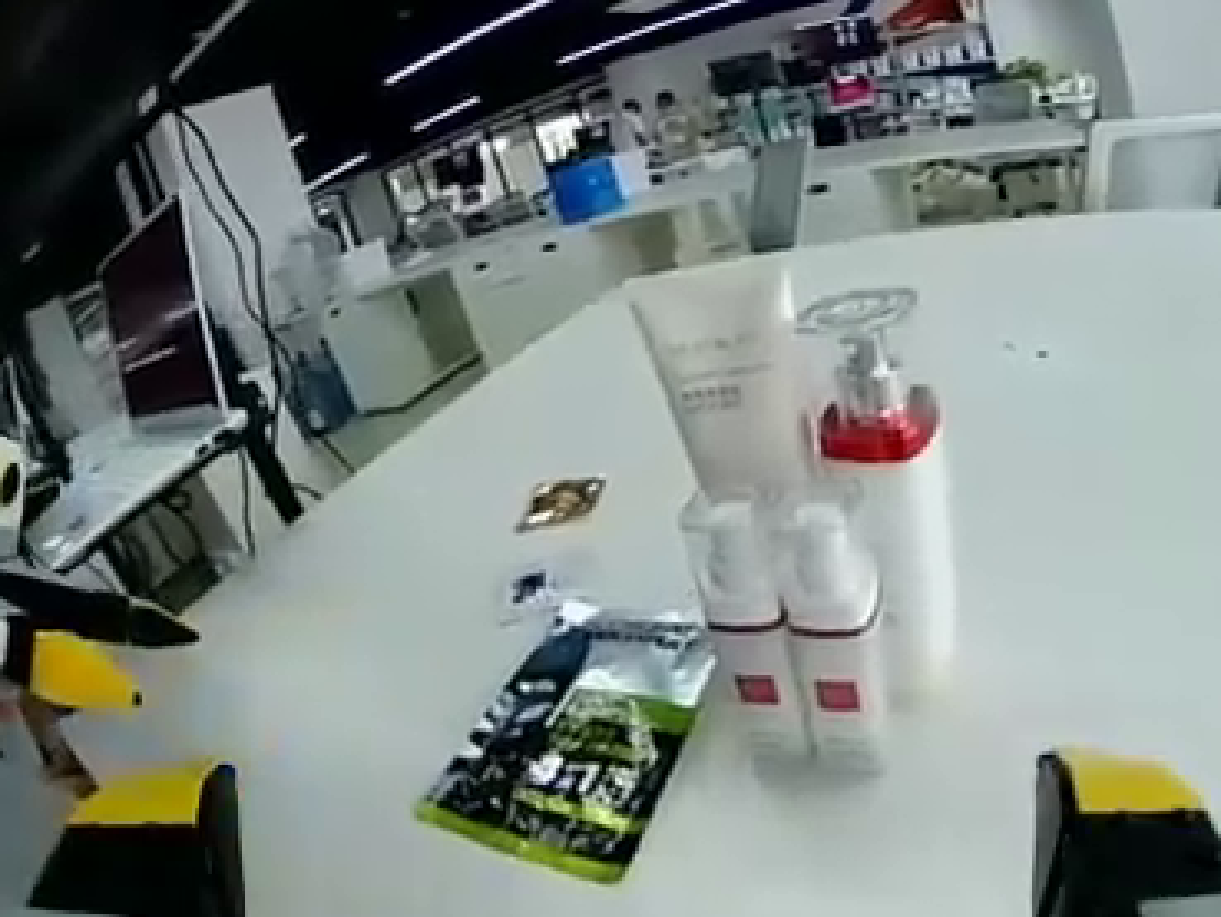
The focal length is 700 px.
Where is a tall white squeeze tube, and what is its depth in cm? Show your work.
Position in the image: (719, 329)
Opposite edges: (665, 393), (796, 371)
Span in the image = √((796 − 665)² + (393 − 371)²) = 133 px
True span ≈ 4.9 cm
Depth = focal length × true span ÷ span in the image = 700 × 4.9 ÷ 133 = 25.8 cm
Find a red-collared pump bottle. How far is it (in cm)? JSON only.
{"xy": [881, 428], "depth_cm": 21.7}
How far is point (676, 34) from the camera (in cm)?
500.2
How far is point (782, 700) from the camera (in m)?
0.233
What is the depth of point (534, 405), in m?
0.784
